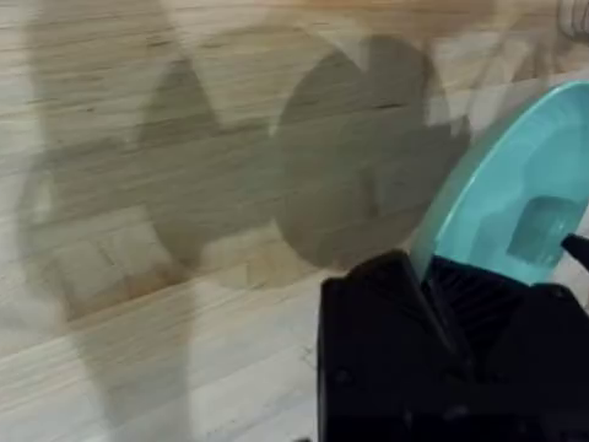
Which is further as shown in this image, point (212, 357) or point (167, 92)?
point (212, 357)

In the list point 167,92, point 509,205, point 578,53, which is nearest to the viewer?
point 509,205

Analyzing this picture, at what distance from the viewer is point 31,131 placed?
229 mm

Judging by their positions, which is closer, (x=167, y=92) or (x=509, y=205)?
(x=509, y=205)

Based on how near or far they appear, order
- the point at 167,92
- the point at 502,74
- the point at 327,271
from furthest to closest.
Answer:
1. the point at 502,74
2. the point at 327,271
3. the point at 167,92

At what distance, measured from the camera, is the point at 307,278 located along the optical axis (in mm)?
357

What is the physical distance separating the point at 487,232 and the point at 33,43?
0.243 metres

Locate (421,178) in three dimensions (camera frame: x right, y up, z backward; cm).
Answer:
(11.2, 3.7, -38.8)

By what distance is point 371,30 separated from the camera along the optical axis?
312 millimetres

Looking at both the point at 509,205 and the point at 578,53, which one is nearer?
the point at 509,205

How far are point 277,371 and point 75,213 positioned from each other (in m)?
0.208

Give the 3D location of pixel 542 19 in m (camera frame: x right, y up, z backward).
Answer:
(0.228, 0.185, -0.404)

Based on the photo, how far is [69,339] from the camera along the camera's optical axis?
0.273m

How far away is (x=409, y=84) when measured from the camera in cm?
34.7

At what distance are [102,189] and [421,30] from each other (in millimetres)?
253

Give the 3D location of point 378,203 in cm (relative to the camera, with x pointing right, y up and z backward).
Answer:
(7.0, 1.5, -37.1)

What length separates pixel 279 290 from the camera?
34.5 centimetres

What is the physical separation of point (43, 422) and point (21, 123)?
0.183 m

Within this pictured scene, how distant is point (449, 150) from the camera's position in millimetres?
396

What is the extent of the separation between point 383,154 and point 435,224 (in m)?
0.184

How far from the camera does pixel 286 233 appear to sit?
1.087 ft

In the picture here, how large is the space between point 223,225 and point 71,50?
0.132 meters

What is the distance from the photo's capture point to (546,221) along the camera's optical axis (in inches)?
9.72
